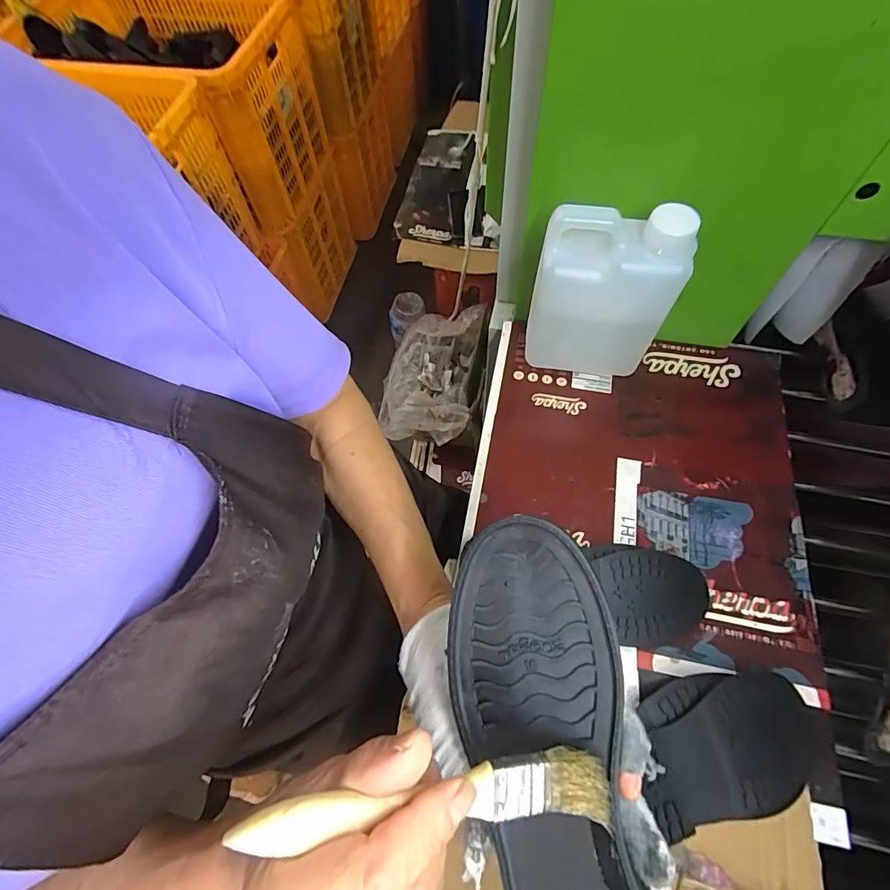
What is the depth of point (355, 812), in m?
0.17
